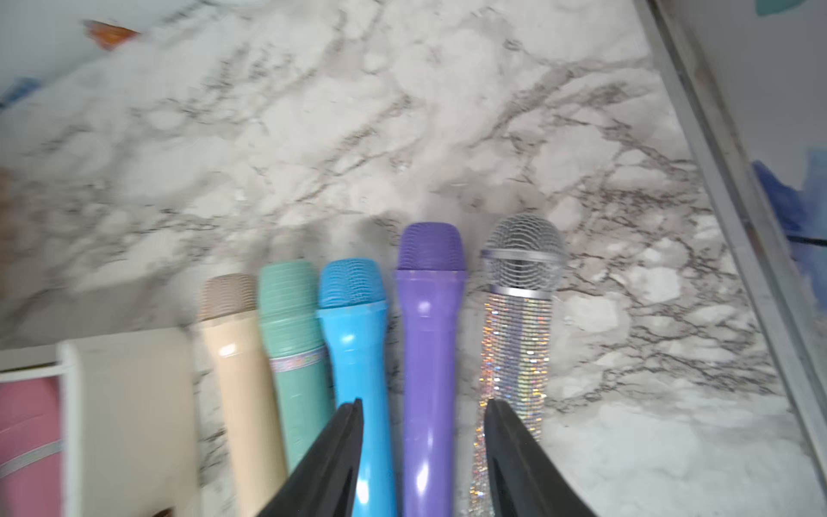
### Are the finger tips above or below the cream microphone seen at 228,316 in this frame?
below

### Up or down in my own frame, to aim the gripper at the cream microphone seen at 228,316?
down

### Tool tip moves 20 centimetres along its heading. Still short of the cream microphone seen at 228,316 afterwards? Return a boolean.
false

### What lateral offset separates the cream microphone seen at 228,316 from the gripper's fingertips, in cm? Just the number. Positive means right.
-13.4

